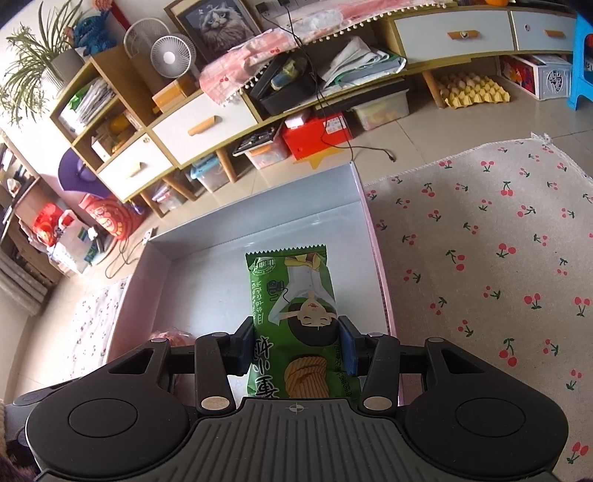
Give an estimate of the distance between the spot at pixel (338, 85) and the spot at pixel (101, 138). Report lengths in m.
Answer:
0.989
Report the depth value at the spot at pixel (338, 85). Report lengths in m.
Answer:
0.750
The spot at pixel (309, 236) and the spot at pixel (142, 118): which one is nearer to the camera?
Answer:
spot at pixel (309, 236)
The spot at pixel (364, 462) vs the spot at pixel (271, 19): is the first one farther from the camera?
Answer:
no
Of the two, the spot at pixel (409, 262) and the spot at pixel (101, 138), which one is farther back?
Answer:
spot at pixel (101, 138)
